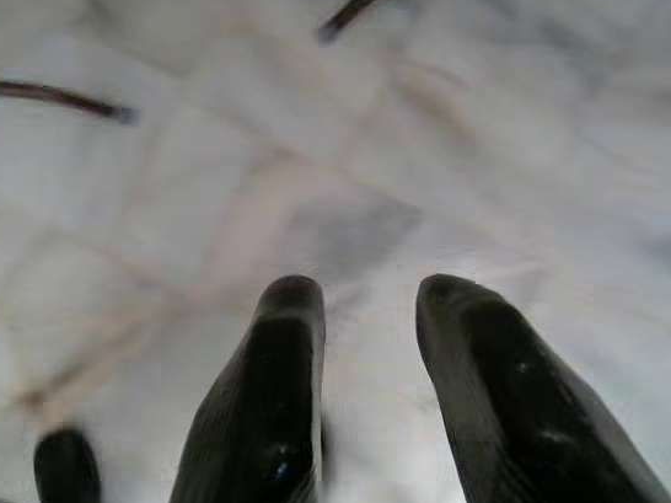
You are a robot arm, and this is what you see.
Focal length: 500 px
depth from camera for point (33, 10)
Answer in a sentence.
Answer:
From the lens, point (33, 10) is about 82.6 centimetres away.
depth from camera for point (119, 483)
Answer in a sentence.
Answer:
From the lens, point (119, 483) is about 61.8 centimetres away.
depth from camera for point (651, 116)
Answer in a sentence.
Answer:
From the lens, point (651, 116) is about 79.0 centimetres away.
